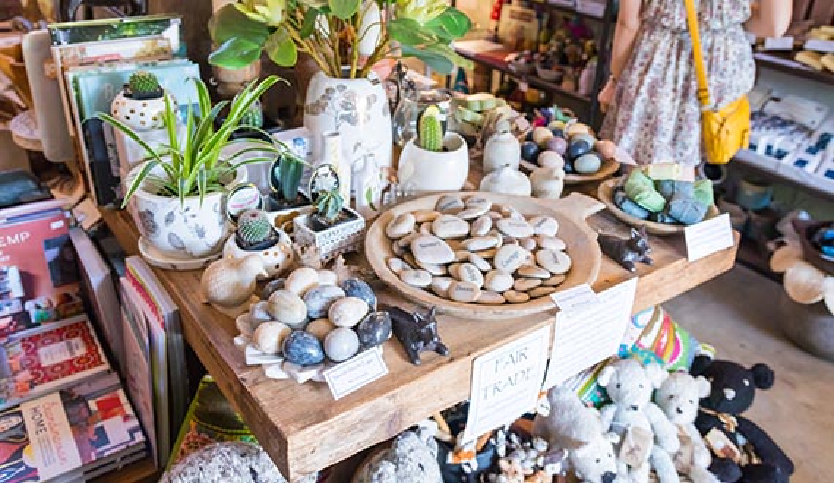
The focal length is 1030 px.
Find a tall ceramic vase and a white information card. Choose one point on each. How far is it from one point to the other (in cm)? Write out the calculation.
Tall ceramic vase: pixel (350, 116), depth: about 175.2 cm
White information card: pixel (506, 382), depth: about 154.0 cm
Gap across the image: about 49.2 cm
Depth gap = 175.2 - 154.0 = 21.2 cm
Distance = sqrt(gap across the image^2 + depth gap^2) = sqrt(49.2^2 + 21.2^2) = 53.6 cm
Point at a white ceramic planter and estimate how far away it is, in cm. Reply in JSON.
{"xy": [182, 220], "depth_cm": 156.6}
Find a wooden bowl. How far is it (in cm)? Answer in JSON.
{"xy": [526, 207], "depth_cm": 173.3}
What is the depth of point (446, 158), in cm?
175.9
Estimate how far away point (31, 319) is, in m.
1.982
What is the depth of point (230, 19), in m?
1.679
